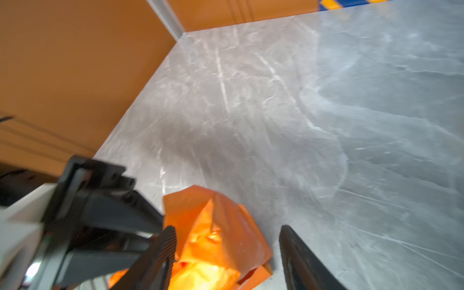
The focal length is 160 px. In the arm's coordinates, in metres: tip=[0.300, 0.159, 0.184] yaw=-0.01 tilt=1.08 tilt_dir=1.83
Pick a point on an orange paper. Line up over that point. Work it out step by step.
Orange paper: at (223, 253)
Spot straight below the gripper: (283, 244)
Offset right in the picture: about -0.025 m
Offset up in the picture: about -0.009 m
Picture right, in the arm's axes = (cos(yaw), sin(yaw)) = (cos(-0.01), sin(-0.01)) = (1.000, -0.010)
Picture up, in the arm's axes = (-sin(yaw), cos(yaw)) = (0.010, 1.000)
Move = offset right * picture right + offset up * picture up = -0.025 * (1.000, -0.010) + (-0.009) * (0.010, 1.000) = (-0.025, -0.009) m
New position = tip + move = (0.300, 0.159) + (-0.025, -0.009) = (0.275, 0.150) m
Distance to move = sqrt((-0.025)^2 + (-0.009)^2) = 0.027 m
Lined up to begin with (within 0.02 m)? 0.027 >= 0.02, so no
